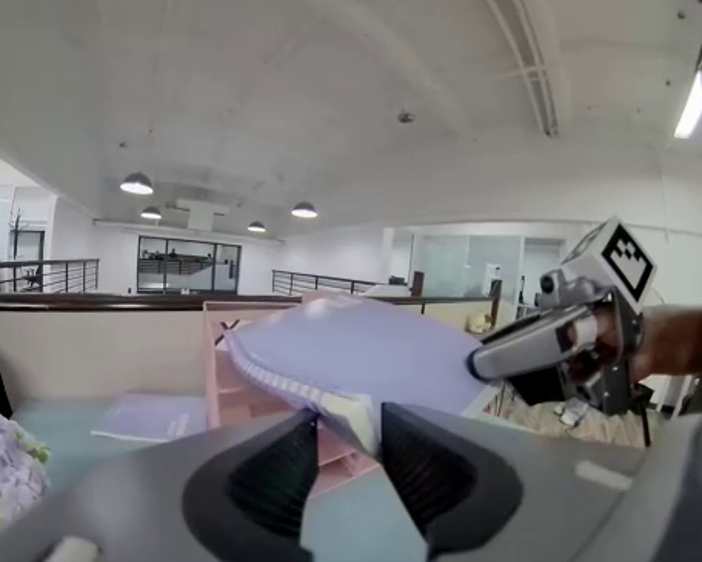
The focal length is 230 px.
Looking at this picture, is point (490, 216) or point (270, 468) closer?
point (270, 468)

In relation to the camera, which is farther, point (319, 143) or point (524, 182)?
point (319, 143)

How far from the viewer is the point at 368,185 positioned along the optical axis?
187.45 inches

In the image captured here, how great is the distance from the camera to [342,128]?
3.543 m

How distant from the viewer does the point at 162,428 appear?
36.0 centimetres

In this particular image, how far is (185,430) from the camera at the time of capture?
0.380 m

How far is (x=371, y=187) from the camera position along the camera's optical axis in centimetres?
470.8

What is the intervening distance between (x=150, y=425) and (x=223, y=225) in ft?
22.307

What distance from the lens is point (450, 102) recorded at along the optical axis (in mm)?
2694

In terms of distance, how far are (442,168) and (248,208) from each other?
524.5 centimetres

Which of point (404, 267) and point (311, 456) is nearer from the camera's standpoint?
point (311, 456)

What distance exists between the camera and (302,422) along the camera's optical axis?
0.090 m

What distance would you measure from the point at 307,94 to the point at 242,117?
45.80 inches

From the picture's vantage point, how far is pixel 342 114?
3.193m

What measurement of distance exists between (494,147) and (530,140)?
57.1 centimetres

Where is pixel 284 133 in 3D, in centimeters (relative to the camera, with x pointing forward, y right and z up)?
(360.2, -114.5, 260.5)

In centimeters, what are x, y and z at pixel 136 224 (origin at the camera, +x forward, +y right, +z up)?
(491.9, -592.2, 168.0)

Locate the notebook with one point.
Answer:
(361, 353)
